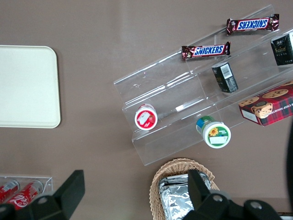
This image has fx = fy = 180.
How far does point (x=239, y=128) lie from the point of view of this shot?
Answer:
59.0 centimetres.
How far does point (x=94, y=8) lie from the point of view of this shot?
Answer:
53.3 centimetres.
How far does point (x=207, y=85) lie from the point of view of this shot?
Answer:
56.8 centimetres.
